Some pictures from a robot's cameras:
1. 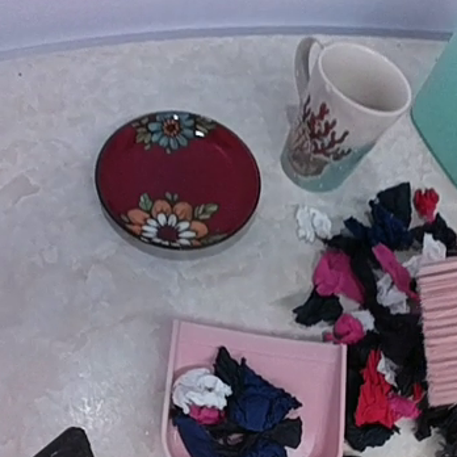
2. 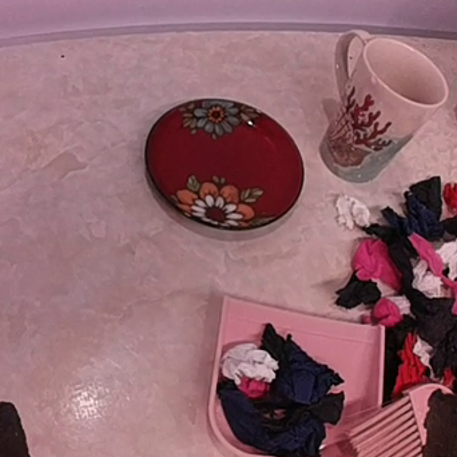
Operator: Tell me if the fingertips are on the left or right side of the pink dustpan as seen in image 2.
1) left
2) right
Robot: 1
